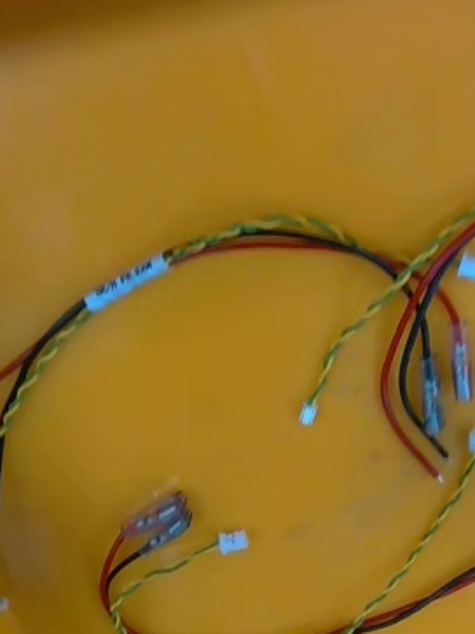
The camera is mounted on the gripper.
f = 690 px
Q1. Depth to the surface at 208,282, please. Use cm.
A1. 18.0 cm.

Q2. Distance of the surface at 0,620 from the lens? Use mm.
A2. 229 mm.

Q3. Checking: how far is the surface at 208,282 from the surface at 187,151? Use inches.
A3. 1.3 in.

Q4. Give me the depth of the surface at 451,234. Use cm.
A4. 17.0 cm.

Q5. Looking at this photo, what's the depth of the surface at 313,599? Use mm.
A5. 223 mm.

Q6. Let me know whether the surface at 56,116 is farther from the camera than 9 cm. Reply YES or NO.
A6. YES.

